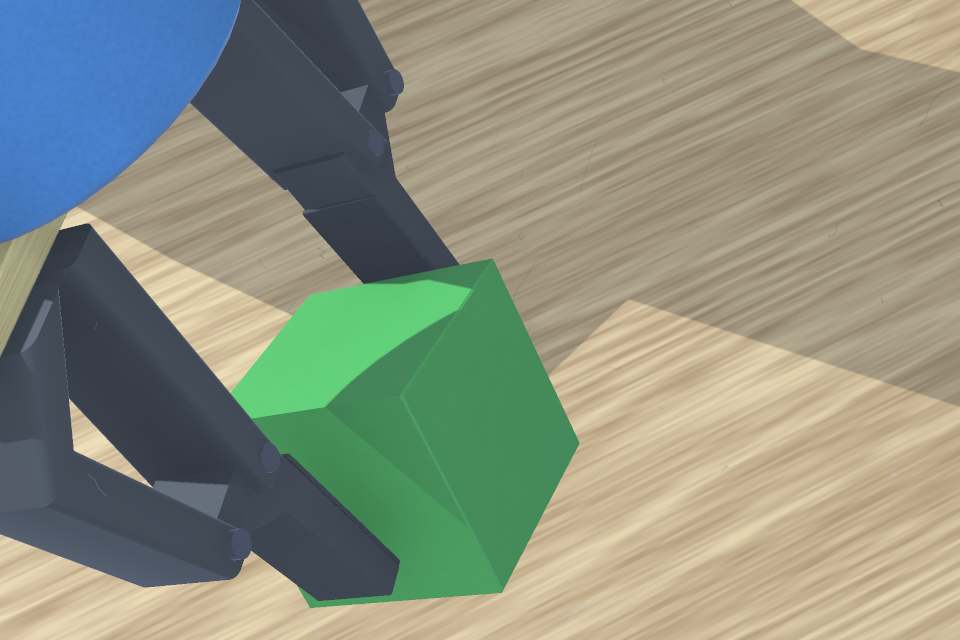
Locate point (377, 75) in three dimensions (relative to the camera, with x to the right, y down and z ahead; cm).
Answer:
(-1.8, -4.3, 29.8)

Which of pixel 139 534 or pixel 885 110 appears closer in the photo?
pixel 139 534

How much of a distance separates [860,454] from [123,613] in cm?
17.6

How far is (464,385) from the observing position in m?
0.29

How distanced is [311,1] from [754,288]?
0.17m

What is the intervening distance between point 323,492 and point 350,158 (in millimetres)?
59

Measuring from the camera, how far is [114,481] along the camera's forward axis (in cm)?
22.7

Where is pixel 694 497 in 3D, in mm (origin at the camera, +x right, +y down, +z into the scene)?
(50, 42, 395)

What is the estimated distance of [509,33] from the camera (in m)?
0.46

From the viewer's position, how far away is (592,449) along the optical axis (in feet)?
1.32

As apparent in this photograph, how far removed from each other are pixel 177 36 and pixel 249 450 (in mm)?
65

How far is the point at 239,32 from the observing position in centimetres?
26.6

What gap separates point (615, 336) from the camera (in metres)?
0.41

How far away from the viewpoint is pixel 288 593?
1.268 feet

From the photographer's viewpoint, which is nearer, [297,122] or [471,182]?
[297,122]

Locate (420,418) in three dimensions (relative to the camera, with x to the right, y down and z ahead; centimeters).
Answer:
(-1.0, 1.6, 27.3)

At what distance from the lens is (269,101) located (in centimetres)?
28.0

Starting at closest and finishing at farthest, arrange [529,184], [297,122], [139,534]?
[139,534] < [297,122] < [529,184]

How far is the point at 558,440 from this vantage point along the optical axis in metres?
0.31

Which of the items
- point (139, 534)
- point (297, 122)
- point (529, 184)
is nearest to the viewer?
point (139, 534)

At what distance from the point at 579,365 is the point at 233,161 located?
107 millimetres

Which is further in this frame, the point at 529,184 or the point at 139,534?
the point at 529,184

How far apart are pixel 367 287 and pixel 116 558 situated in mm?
89
